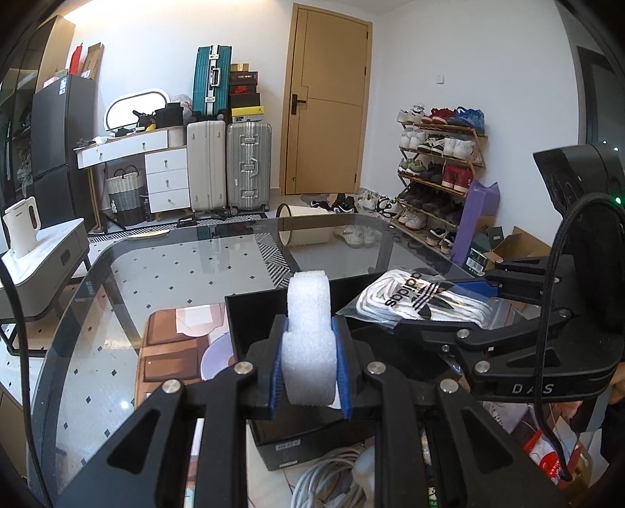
### distance camera pixel [332, 362]
Report lengths in centimeters.
9.4

### what is distance of pixel [207, 330] to the camera
Report lengths in centimeters.
23.4

### How much is the distance from pixel [163, 325] to pixel [332, 362]? Report lengths in centimeters.
22.5

### Depth comparison between pixel [163, 325] and pixel [357, 312]: which is farther?
pixel [163, 325]

